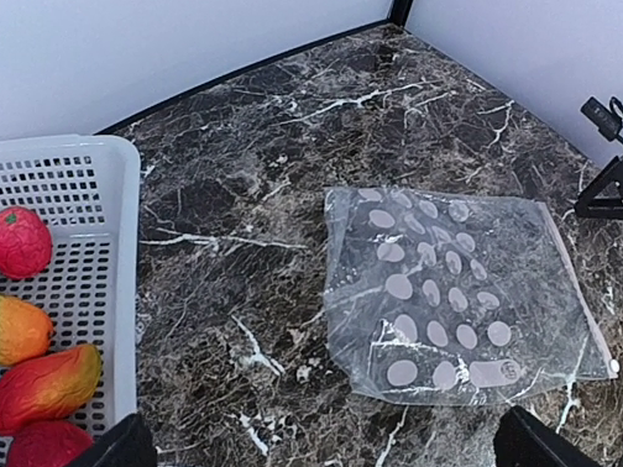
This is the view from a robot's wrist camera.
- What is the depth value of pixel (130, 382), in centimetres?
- 23.3 centimeters.
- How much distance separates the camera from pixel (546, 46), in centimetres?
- 63.9 centimeters.
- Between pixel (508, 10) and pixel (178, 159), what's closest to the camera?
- Pixel (178, 159).
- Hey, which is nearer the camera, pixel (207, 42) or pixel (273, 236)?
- Pixel (273, 236).
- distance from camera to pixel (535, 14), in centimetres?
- 62.0 centimeters.
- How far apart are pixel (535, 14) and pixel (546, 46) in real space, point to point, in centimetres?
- 6.3 centimeters.
